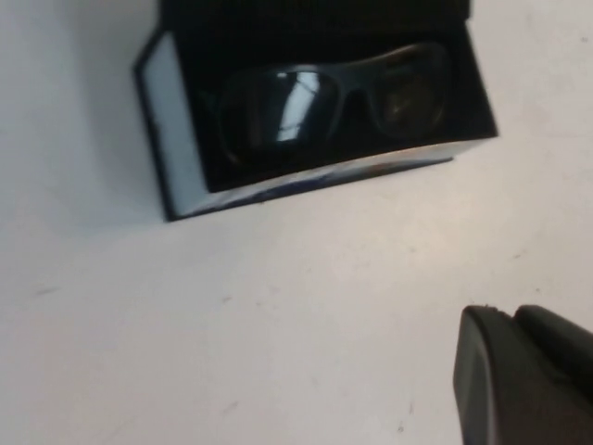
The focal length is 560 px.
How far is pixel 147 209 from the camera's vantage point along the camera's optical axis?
0.730 ft

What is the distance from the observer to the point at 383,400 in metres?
0.25

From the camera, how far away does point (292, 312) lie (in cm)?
23.8

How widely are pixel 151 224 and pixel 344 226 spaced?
88 millimetres

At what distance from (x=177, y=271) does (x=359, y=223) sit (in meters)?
0.09

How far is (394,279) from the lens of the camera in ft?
0.87

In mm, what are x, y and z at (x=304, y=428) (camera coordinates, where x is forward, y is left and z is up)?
(230, -5, -81)

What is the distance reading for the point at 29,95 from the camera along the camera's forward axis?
8.37 inches

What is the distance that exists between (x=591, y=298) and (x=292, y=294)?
0.617 ft

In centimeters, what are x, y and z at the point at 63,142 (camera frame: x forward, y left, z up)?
(21.4, 8.7, 3.3)

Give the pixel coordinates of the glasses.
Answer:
(324,97)

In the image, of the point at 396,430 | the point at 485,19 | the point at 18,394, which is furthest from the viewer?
the point at 485,19

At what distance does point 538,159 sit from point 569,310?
0.282 feet

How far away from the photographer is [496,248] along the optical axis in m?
0.30

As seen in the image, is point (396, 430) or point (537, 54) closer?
point (396, 430)

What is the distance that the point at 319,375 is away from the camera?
0.778 ft

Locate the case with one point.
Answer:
(176,158)

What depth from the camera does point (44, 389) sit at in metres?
0.19

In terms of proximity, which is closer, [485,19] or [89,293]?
[89,293]
